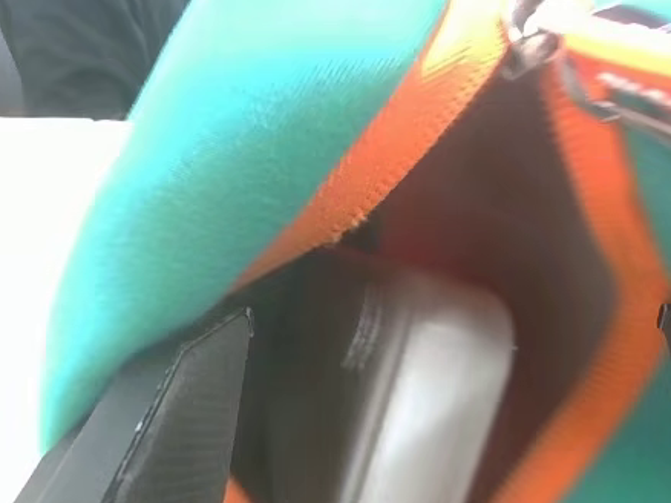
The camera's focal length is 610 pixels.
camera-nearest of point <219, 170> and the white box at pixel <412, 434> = Point <219, 170>
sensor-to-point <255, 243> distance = 7.8 cm
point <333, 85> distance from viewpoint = 7.3 cm
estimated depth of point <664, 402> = 9.1 cm
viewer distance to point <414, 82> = 7.4 cm
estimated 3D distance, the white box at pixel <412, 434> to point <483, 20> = 6.5 cm
